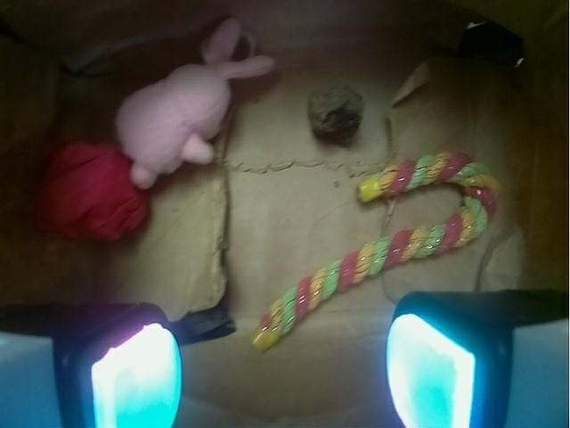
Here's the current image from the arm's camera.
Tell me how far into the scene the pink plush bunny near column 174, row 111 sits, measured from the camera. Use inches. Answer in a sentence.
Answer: The z-distance from the camera to the pink plush bunny near column 174, row 111 is 6.0 in.
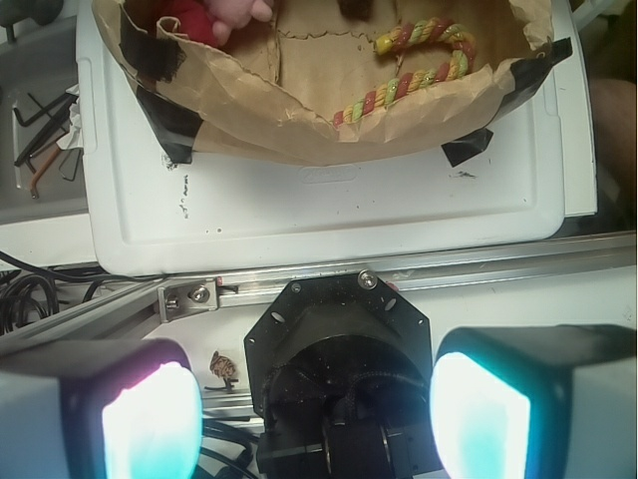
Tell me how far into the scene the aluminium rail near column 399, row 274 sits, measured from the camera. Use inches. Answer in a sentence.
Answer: The z-distance from the camera to the aluminium rail near column 399, row 274 is 11.5 in.
